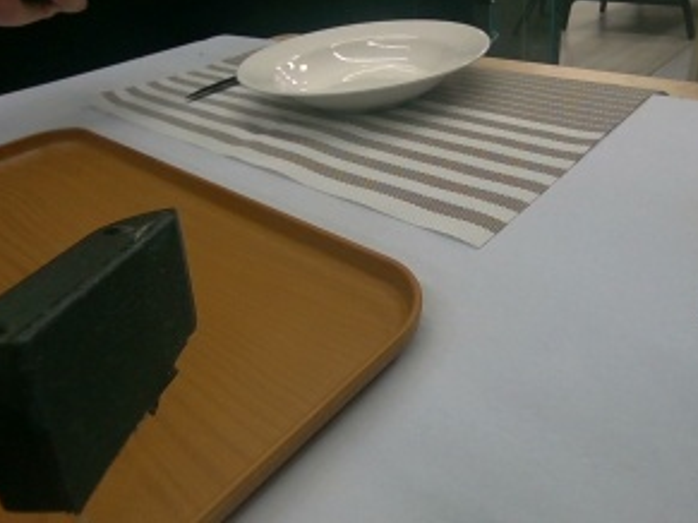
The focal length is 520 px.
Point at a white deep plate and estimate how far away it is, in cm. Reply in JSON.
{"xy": [353, 68], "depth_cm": 49.5}
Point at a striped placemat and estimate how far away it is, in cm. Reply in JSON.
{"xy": [449, 159], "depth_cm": 33.4}
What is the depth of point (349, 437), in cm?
16.9
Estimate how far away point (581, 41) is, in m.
3.006
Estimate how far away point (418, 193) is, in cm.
30.0
